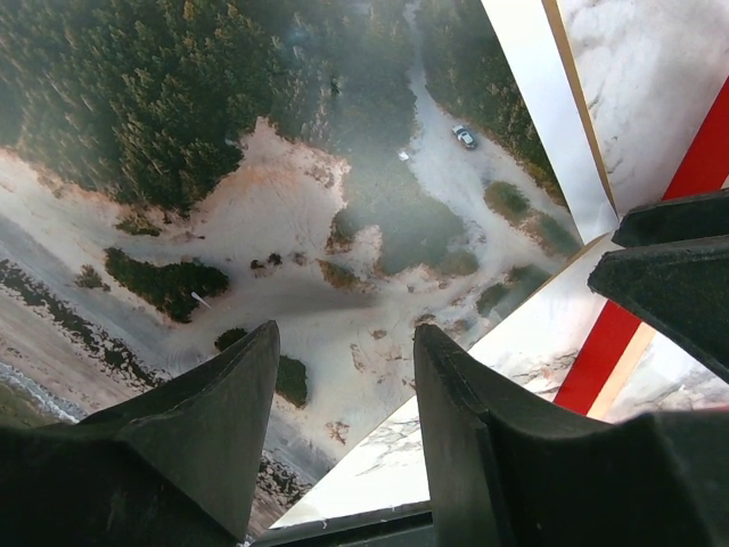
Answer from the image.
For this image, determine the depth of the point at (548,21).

Roughly 14 cm.

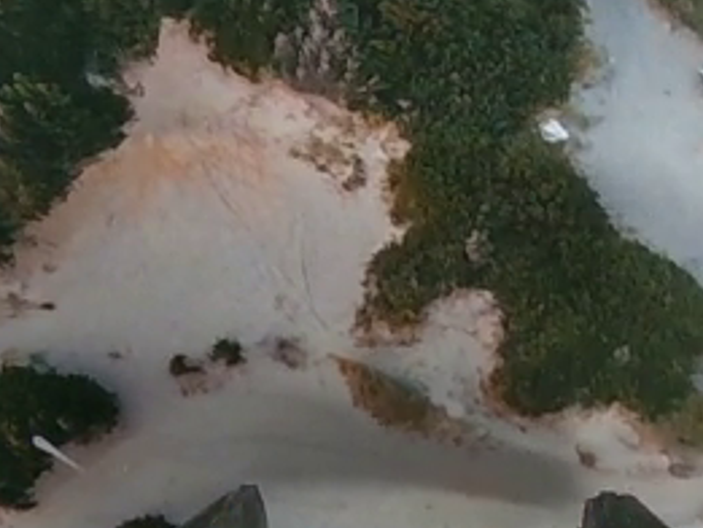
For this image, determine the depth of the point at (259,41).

Roughly 13 cm.

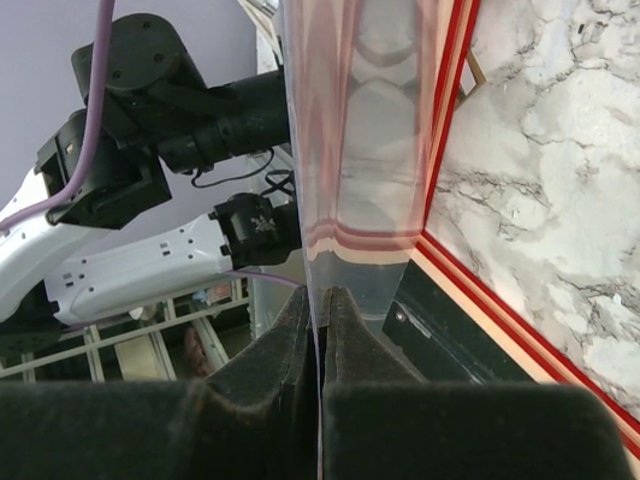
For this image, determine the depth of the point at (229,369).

Roughly 8 cm.

